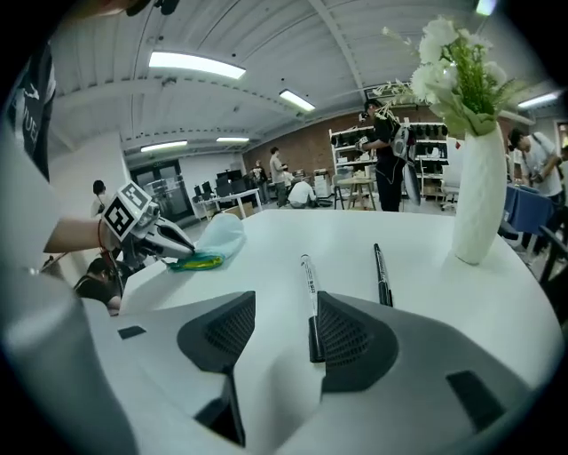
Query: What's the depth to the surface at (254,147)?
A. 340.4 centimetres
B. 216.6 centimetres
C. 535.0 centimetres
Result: C. 535.0 centimetres
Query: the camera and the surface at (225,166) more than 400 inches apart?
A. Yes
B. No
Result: B. No
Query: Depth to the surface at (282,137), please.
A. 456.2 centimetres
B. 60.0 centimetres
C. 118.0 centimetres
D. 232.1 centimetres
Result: A. 456.2 centimetres
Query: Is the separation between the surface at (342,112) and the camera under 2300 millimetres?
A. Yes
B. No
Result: B. No
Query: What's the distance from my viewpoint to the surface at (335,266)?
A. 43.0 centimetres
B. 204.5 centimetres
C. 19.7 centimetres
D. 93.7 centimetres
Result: C. 19.7 centimetres
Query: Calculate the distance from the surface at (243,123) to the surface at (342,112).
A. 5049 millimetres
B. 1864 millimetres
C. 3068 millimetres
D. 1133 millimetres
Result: C. 3068 millimetres
